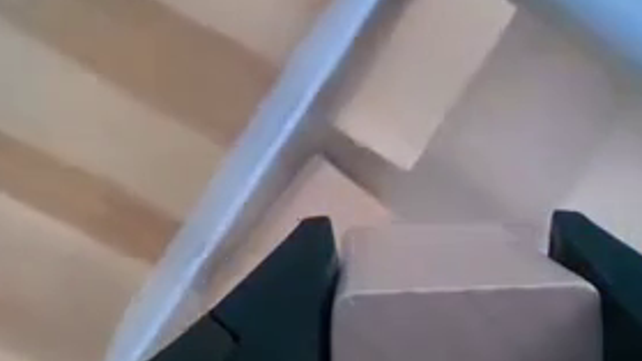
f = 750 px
camera-nearest of pixel [560, 237] and pixel [424, 10] ... Pixel [560, 237]
closer to viewer pixel [14, 125] vs pixel [452, 263] ... Pixel [452, 263]
pixel [194, 74] z distance from camera ... 0.231m
point-to-point distance pixel [14, 125]–pixel [143, 242] ... 0.053m
distance from pixel [452, 263] to pixel [194, 74] ... 0.157m
pixel [143, 242] z-depth ... 0.243m
